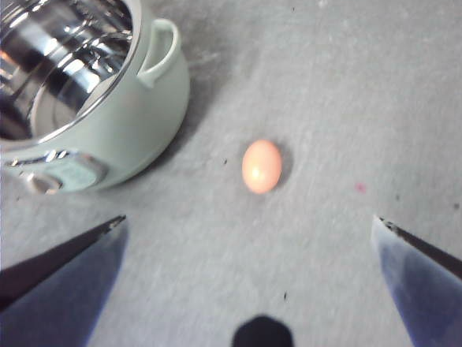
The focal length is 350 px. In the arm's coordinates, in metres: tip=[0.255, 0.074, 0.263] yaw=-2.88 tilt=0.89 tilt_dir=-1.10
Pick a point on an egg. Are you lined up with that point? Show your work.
Egg: at (262, 163)
Spot straight below the gripper: (321, 309)
Gap right in the picture ≈ -0.047 m
Gap up in the picture ≈ 0.137 m
Picture right, in the arm's axes = (cos(yaw), sin(yaw)) = (cos(-2.88), sin(-2.88)) = (-0.966, -0.259)
Picture up, in the arm's axes = (-sin(yaw), cos(yaw)) = (0.259, -0.966)
Move = gap right × picture right + gap up × picture up = -0.047 × (-0.966, -0.259) + 0.137 × (0.259, -0.966) = (0.081, -0.120) m
New position = tip + move = (0.255, 0.074) + (0.081, -0.120) = (0.336, -0.046) m
Length of the move = √(0.081² + (-0.120)²) = 0.145 m
Lined up (within 0.02 m)? 0.145 ≥ 0.02, so no
